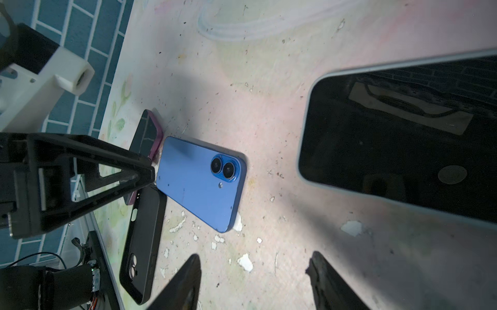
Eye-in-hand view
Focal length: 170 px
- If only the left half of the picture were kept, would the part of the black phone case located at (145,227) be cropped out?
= no
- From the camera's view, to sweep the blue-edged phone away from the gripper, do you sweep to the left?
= yes
